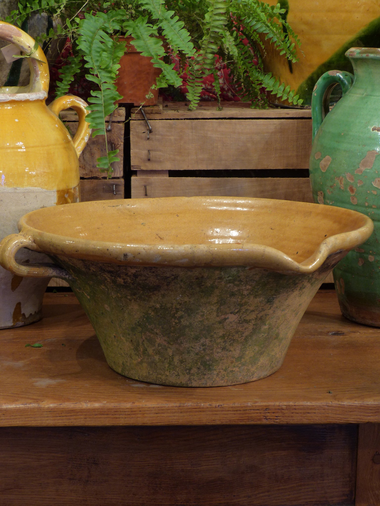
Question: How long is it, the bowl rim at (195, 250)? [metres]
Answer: 0.388 m.

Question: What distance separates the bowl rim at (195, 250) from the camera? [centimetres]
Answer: 91.8 cm.

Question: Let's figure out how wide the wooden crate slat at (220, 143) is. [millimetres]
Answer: 81 mm.

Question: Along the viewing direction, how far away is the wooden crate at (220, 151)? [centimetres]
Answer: 133.3 cm.

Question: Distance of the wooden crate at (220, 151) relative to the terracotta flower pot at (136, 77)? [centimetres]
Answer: 17.7 cm.

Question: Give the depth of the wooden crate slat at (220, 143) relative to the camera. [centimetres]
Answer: 132.9 cm.

